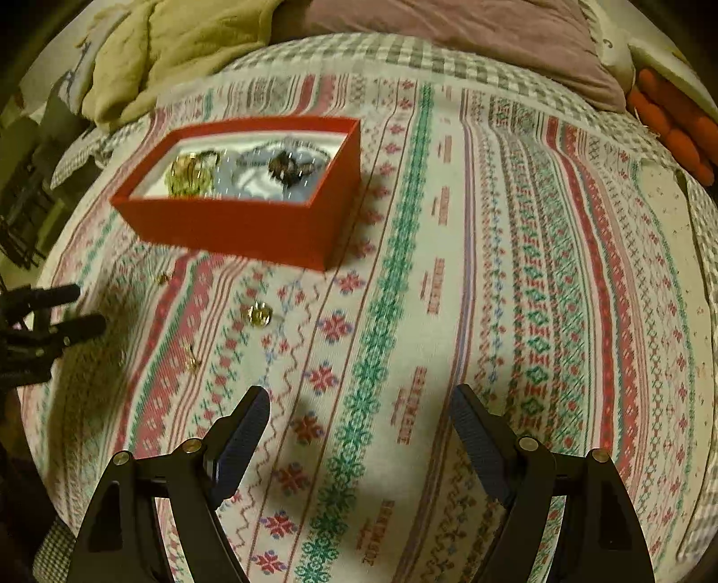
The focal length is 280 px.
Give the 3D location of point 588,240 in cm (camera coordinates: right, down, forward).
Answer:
(19.1, -6.3, 16.6)

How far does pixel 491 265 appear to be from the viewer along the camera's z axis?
159 millimetres

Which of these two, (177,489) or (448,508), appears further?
(448,508)

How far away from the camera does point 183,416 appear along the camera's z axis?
132 mm

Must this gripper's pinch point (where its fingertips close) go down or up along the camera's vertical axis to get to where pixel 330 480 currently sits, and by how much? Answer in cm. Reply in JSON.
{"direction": "down", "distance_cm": 4.5}

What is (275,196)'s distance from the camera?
0.473ft

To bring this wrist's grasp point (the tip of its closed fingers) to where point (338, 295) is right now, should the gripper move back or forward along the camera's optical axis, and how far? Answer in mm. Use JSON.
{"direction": "forward", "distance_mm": 26}

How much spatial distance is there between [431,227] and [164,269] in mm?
197

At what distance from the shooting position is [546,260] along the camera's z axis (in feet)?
0.530

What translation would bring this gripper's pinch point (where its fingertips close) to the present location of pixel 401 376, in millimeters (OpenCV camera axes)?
(20, -5, 8)

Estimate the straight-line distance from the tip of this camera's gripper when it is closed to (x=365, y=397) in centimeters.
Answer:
0.8

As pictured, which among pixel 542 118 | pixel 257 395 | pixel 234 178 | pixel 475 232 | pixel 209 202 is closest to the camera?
pixel 257 395

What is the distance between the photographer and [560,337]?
13.7 cm

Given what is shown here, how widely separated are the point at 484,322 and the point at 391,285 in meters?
0.057

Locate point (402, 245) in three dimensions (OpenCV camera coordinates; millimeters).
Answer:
(27, -44, 170)

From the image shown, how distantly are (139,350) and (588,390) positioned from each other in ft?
0.976

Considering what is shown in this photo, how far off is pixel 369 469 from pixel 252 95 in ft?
1.387

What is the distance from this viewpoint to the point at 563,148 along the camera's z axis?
223 millimetres

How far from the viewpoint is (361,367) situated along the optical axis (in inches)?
5.55

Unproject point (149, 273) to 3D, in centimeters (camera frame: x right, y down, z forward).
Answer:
(-16.3, -3.2, 16.7)

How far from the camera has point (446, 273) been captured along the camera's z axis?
15.8 centimetres

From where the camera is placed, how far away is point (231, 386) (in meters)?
0.141

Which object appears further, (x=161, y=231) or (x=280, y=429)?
(x=161, y=231)

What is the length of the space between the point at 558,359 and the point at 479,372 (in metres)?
0.055

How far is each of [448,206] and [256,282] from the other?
0.143 meters

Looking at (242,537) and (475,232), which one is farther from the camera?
(475,232)

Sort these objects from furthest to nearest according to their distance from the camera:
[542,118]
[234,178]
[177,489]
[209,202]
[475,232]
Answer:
[542,118]
[475,232]
[234,178]
[209,202]
[177,489]
